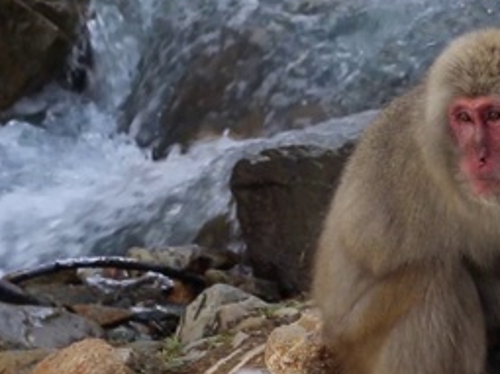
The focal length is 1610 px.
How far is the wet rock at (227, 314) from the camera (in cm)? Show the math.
Edges: (178, 343), (265, 301)
Real size ≈ 29.0 cm
Size in the image = √((265 - 178)² + (343 - 301)²) = 97 px
Depth = focal length · real size / size in the image = 1610 · 29.0 / 97 = 481.3 cm
